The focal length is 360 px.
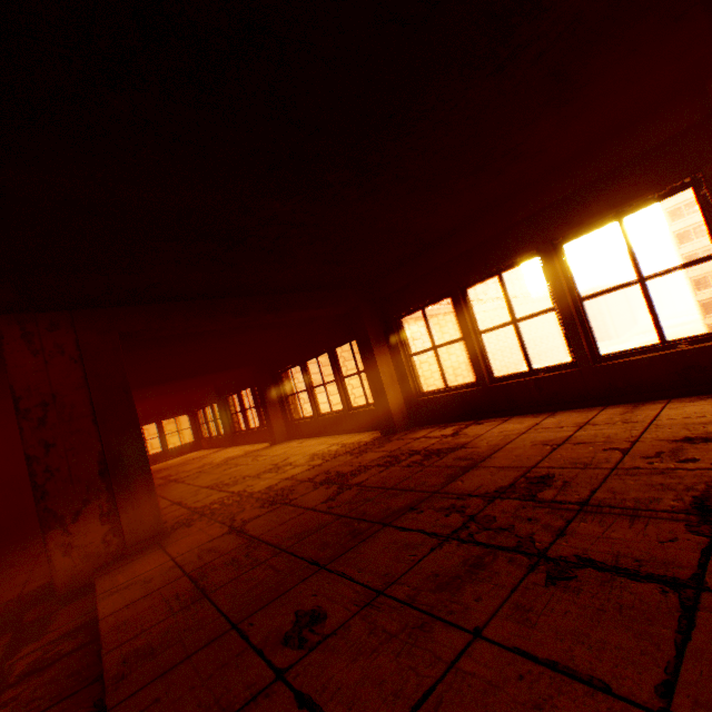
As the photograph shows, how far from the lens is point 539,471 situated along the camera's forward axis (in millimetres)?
2689

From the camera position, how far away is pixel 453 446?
4.14m

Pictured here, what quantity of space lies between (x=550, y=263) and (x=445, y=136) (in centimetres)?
236

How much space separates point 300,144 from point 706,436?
3.40m

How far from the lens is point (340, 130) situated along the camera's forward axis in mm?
2355

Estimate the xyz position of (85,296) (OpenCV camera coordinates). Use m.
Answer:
(-2.77, -0.61, 3.64)

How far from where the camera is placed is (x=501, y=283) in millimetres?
4898

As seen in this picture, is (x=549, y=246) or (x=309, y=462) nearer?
(x=549, y=246)

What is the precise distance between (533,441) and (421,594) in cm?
233

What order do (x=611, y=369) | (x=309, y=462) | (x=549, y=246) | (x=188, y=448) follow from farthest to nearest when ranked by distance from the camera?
(x=188, y=448)
(x=309, y=462)
(x=549, y=246)
(x=611, y=369)

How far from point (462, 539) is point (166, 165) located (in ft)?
9.40

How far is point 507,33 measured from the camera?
6.52 feet

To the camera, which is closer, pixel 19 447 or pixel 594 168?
pixel 594 168

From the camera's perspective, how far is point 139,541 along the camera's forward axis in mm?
3752

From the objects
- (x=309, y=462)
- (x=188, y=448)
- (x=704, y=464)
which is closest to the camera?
(x=704, y=464)

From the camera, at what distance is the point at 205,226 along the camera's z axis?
3.01 meters

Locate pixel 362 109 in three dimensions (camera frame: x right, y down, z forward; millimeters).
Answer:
(38, -1541, 2227)

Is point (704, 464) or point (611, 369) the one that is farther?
point (611, 369)

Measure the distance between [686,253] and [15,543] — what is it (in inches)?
2424

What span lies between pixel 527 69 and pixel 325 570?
3396 mm

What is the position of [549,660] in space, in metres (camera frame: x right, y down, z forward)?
(0.62, 0.97, 1.14)

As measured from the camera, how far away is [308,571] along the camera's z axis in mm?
2184

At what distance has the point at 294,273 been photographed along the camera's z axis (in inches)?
186
